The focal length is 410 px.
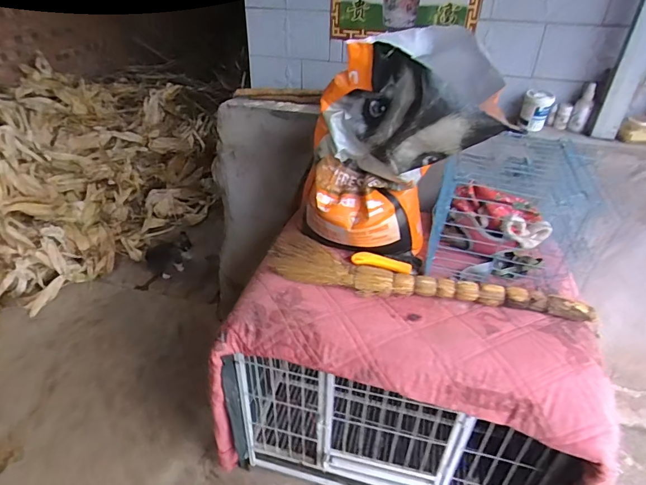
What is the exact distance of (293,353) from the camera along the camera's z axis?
2.807 feet

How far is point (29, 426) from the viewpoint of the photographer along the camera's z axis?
1442 millimetres

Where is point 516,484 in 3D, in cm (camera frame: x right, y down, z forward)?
(47.8, 59.8, 102.5)

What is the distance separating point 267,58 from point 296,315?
866mm

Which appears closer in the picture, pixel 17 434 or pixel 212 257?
pixel 17 434

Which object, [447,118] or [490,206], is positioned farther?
[490,206]

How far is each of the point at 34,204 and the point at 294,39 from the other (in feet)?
4.877

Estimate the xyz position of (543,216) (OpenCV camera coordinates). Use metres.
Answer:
(0.560, -0.066, 1.053)

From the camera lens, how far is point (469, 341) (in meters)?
0.828

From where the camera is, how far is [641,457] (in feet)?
5.044

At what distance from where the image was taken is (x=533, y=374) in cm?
77.3

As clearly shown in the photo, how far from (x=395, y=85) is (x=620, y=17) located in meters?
0.616

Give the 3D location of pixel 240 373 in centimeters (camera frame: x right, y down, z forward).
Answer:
(-20.9, 33.1, 104.5)

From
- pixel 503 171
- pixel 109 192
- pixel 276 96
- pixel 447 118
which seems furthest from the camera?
pixel 109 192

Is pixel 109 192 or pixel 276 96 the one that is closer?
pixel 276 96

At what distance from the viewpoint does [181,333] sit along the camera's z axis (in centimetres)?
174.7

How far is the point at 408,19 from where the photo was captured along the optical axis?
3.755 ft

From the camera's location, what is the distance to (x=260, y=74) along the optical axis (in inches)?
52.95

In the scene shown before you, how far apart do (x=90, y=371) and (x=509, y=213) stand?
1605 mm

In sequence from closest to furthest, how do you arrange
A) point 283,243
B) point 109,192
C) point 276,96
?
point 283,243 < point 276,96 < point 109,192

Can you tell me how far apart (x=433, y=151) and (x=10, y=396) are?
5.593 ft

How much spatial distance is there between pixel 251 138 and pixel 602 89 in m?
1.000

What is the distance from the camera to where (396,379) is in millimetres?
812
